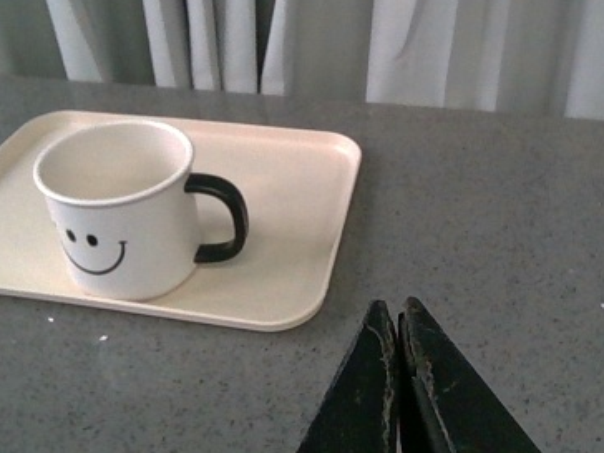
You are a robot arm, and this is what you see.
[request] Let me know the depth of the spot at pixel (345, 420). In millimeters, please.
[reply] around 74 mm
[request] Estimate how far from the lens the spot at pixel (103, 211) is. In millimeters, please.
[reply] around 377 mm
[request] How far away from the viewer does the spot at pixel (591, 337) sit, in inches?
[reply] around 15.6 in
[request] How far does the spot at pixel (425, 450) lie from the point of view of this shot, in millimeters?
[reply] around 80 mm
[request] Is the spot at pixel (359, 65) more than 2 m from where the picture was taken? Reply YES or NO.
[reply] NO
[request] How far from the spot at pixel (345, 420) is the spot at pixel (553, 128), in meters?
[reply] around 0.578 m
